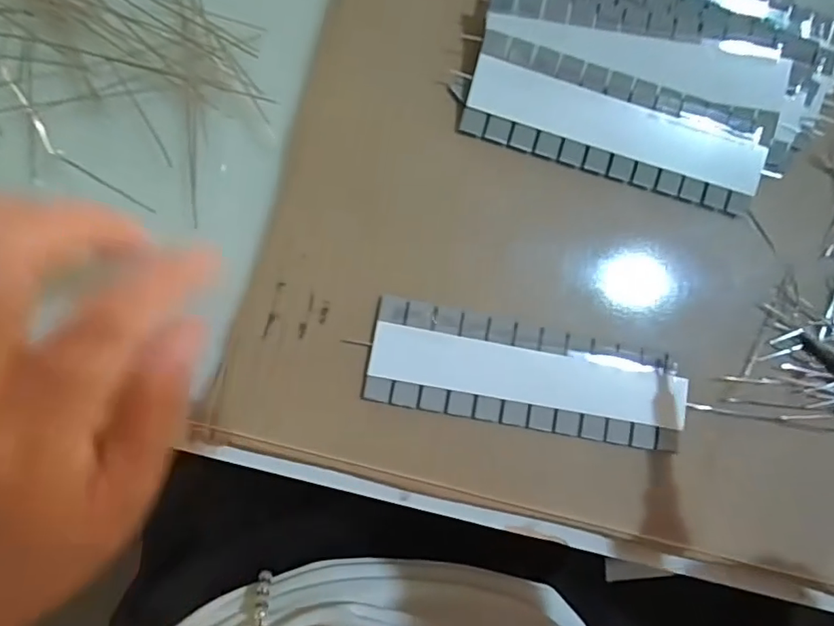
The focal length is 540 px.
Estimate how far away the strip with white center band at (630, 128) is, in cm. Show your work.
Edge pixels: (467, 88), (759, 184)
Actual size: about 12.5 cm
Size in pixels = sqrt((759 - 467)^2 + (184 - 88)^2) = 307 px
Depth = focal length * actual size / size in pixels = 540 * 12.5 / 307 = 22.0 cm
